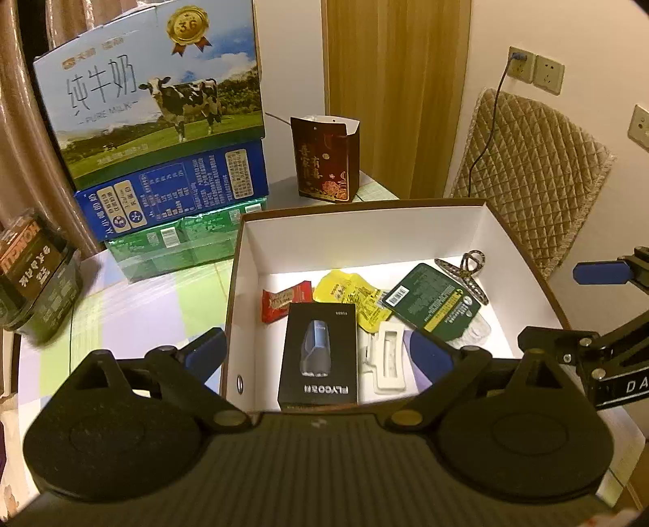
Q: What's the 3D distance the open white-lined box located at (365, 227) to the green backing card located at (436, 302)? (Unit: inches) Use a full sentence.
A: As the crow flies, the open white-lined box located at (365, 227) to the green backing card located at (436, 302) is 5.4 in.
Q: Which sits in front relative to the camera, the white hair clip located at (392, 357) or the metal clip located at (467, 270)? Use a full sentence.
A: Of the two, the white hair clip located at (392, 357) and the metal clip located at (467, 270), the one nearest the camera is the white hair clip.
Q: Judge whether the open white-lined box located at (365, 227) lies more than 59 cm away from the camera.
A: no
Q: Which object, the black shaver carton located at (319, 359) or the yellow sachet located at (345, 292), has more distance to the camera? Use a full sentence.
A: Of the two, the black shaver carton located at (319, 359) and the yellow sachet located at (345, 292), the farther is the yellow sachet.
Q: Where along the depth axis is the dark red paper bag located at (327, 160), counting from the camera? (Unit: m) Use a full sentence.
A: The camera is separated from the dark red paper bag located at (327, 160) by 0.498 m.
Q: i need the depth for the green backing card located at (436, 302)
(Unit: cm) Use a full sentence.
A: The distance from the camera to the green backing card located at (436, 302) is 36.4 cm.
